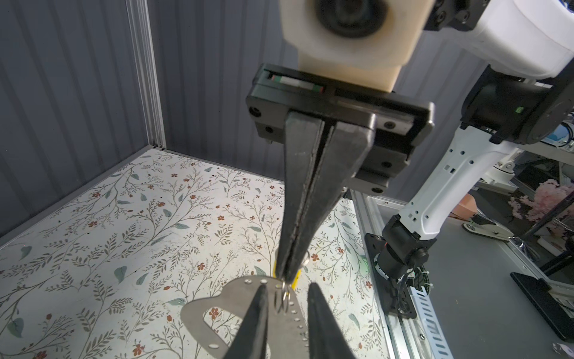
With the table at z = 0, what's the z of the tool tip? approx. 299 mm
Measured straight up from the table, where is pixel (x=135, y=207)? approx. 0 mm
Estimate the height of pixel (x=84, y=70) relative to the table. approx. 228 mm
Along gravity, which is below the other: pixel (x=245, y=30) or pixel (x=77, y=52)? pixel (x=77, y=52)
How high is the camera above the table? approx. 392 mm
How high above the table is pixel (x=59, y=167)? approx. 52 mm
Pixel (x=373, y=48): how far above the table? approx. 394 mm
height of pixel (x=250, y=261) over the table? approx. 0 mm
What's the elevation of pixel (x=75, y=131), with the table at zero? approx. 113 mm
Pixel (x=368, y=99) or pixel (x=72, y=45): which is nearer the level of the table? pixel (x=72, y=45)
